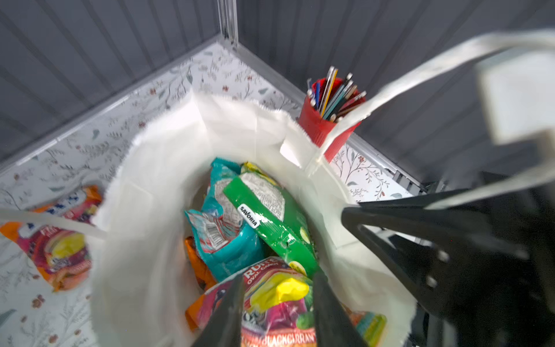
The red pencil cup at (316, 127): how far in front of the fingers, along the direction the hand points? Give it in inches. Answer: 10.8
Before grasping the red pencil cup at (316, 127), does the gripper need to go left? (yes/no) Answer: no
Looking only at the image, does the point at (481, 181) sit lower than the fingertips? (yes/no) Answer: no
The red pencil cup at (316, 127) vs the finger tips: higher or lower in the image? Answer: higher
